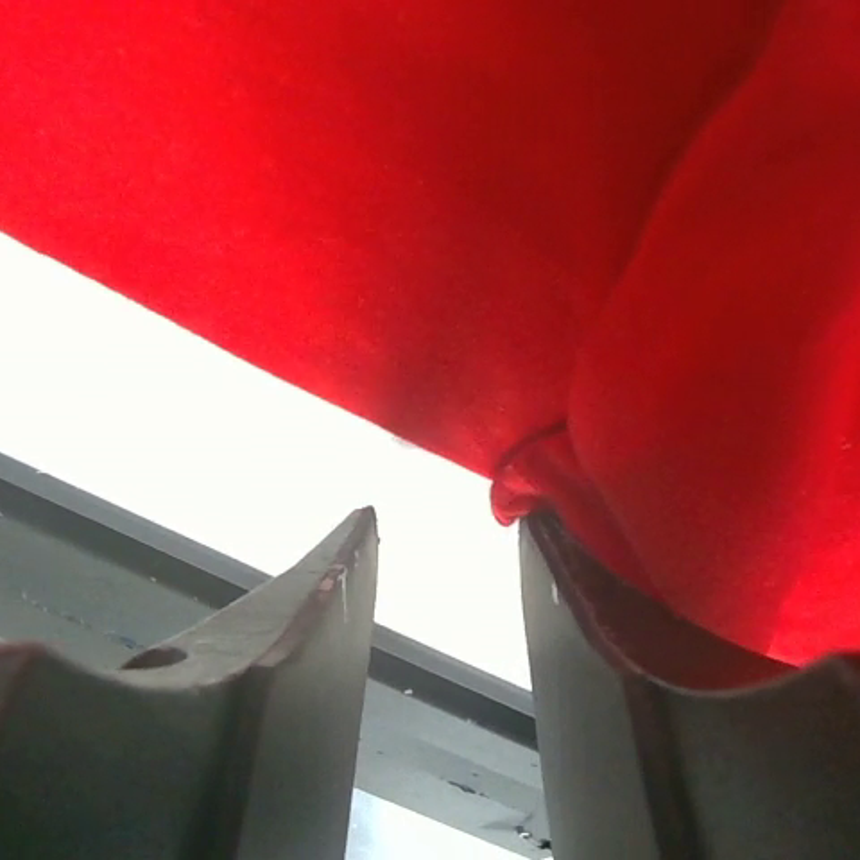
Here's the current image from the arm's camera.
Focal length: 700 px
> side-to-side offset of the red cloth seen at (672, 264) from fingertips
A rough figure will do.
right: 0.03 meters
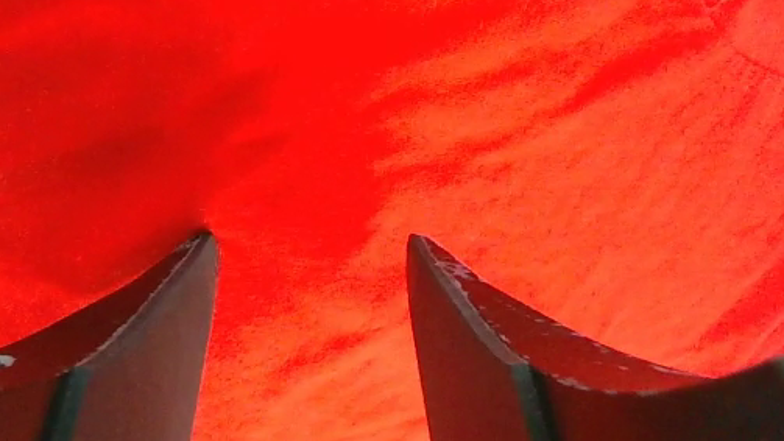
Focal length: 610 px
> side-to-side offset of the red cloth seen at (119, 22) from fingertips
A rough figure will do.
left: 0.04 meters
